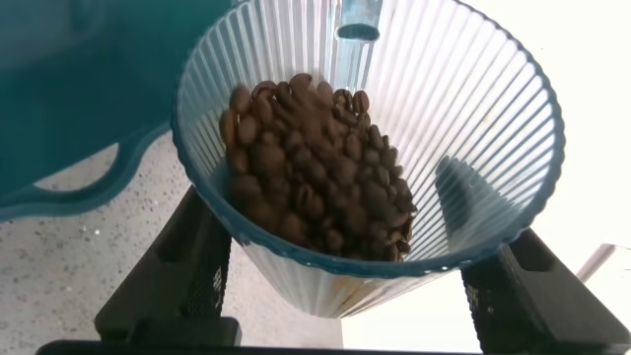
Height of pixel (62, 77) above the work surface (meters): 0.02
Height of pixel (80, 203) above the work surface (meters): 0.08
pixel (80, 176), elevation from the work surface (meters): 0.08
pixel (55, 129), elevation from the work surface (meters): 0.05
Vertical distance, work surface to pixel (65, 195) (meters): 0.08
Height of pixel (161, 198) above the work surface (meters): 0.00
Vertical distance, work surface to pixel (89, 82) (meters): 0.03
